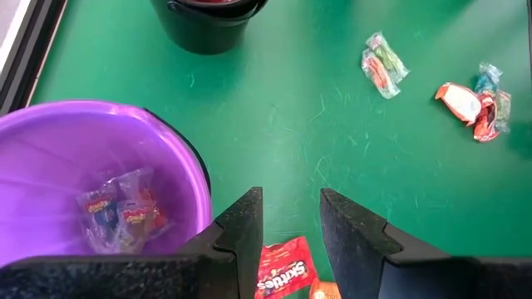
Up or down in image to aim the gripper at the red candy pack at (287, 270) ... down
the red candy pack at (287, 270) depth (centimeters) ... 30.8
